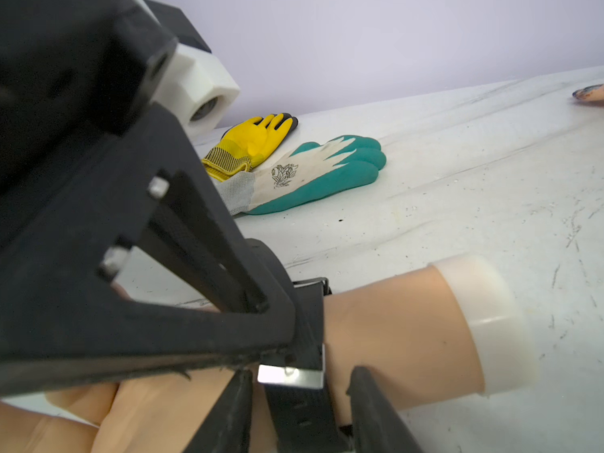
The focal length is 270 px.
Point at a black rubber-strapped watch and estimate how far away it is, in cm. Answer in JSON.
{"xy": [309, 435], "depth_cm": 9.2}
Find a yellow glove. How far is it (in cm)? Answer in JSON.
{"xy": [248, 143], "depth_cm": 44.0}
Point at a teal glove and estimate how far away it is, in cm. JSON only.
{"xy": [317, 170], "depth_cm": 29.8}
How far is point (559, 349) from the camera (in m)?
0.133
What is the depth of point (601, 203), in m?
0.194
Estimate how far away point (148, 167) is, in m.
0.064
